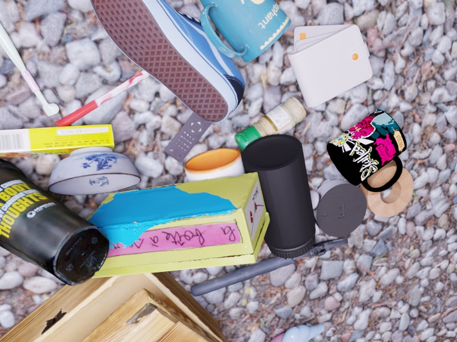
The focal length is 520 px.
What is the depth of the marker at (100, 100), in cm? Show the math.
Opposite edges: (57, 126), (148, 73)
Physical size across the view ≈ 14.0 cm
Apparent size = sqrt((148 - 57)^2 + (126 - 73)^2) = 105 px
Depth = focal length * physical size / apparent size = 520 * 14.0 / 105 = 69.3 cm
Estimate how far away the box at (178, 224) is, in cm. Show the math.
Opposite edges: (89, 221), (264, 202)
Physical size across the view ≈ 22.7 cm
Apparent size = sqrt((264 - 89)^2 + (221 - 202)^2) = 176 px
Depth = focal length * physical size / apparent size = 520 * 22.7 / 176 = 67.1 cm
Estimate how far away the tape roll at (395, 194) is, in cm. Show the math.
Opposite edges: (368, 208), (411, 175)
Physical size across the view ≈ 9.6 cm
Apparent size = sqrt((411 - 368)^2 + (208 - 175)^2) = 54 px
Depth = focal length * physical size / apparent size = 520 * 9.6 / 54 = 92.4 cm
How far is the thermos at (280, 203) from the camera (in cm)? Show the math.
Opposite edges: (269, 135), (293, 257)
Physical size across the view ≈ 18.7 cm
Apparent size = sqrt((293 - 269)^2 + (257 - 135)^2) = 124 px
Depth = focal length * physical size / apparent size = 520 * 18.7 / 124 = 78.4 cm
